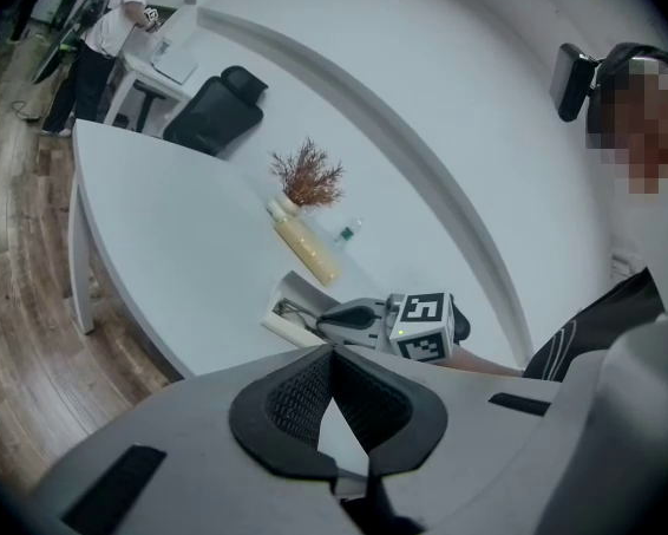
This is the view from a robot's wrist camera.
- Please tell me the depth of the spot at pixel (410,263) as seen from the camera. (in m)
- 1.077 m
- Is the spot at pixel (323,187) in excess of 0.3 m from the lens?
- Yes
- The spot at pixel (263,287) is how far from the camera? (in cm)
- 28.3 cm
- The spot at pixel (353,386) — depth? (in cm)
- 8.7 cm
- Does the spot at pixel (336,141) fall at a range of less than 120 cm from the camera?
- Yes
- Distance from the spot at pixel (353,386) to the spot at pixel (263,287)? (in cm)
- 23.6 cm
